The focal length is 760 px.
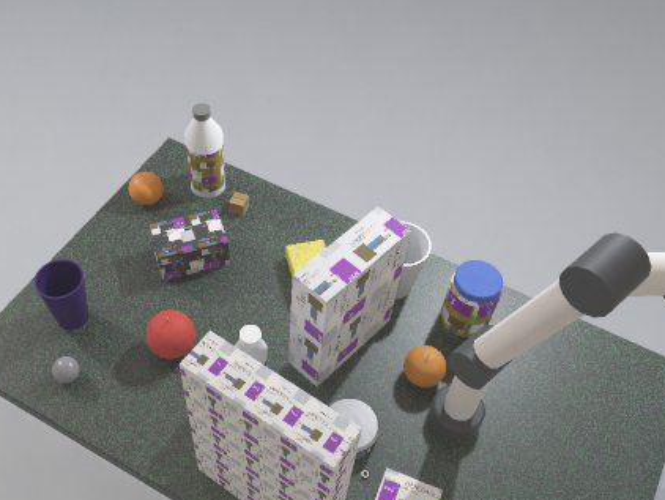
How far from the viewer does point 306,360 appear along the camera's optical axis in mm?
1121

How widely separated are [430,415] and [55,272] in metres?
0.610

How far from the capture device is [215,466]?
998 mm

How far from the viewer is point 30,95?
2.663 meters

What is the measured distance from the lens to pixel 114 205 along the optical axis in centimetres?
134.5

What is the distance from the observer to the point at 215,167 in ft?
4.329

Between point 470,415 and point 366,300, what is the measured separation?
0.728 feet

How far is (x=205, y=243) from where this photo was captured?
122.6 cm

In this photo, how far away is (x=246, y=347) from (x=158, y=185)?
1.385 ft

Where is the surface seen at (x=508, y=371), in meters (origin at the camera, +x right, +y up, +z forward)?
(0.272, -0.189, 1.194)

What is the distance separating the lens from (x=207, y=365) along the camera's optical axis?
821mm

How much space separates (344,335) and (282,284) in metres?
0.201

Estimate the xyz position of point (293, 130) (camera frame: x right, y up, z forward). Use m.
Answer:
(-0.135, 0.415, 2.640)

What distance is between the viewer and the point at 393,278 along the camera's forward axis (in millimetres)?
1119
